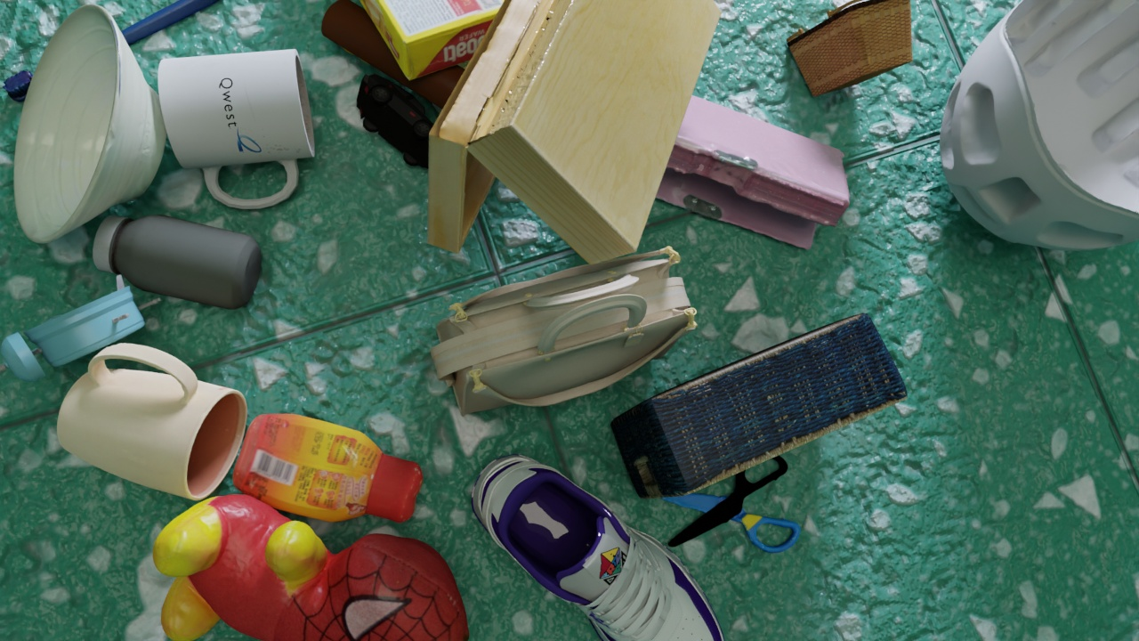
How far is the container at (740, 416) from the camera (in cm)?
63.1
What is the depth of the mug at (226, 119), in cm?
64.5
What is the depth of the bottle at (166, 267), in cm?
62.4
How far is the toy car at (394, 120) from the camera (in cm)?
68.1
